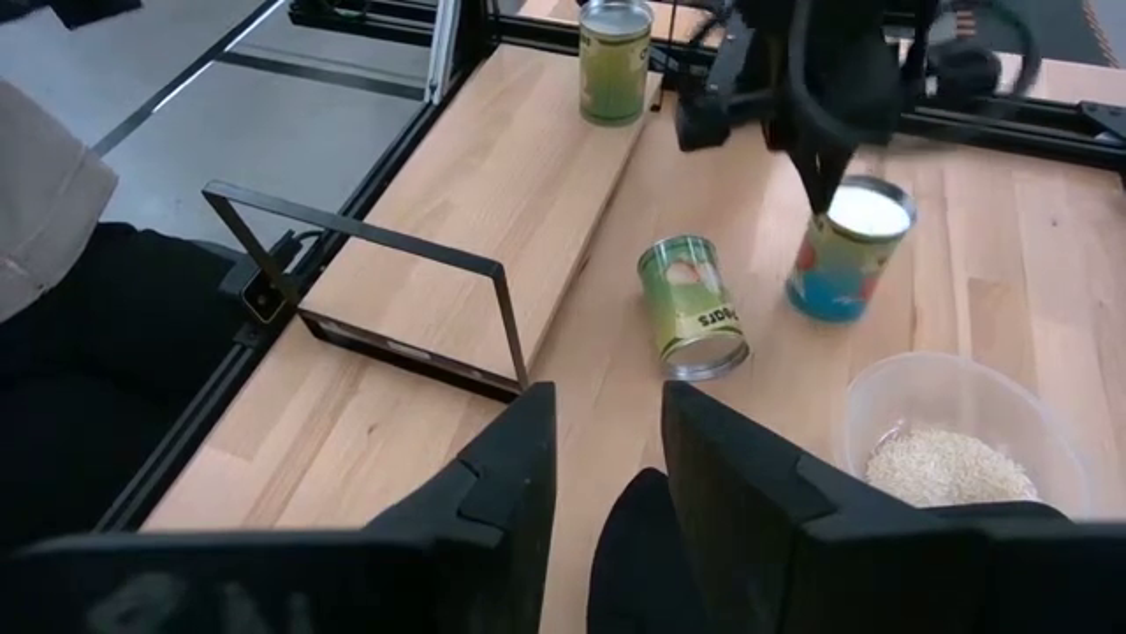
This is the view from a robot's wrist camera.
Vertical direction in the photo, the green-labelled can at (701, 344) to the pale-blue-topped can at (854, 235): up.
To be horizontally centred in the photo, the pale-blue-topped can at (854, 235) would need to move left.
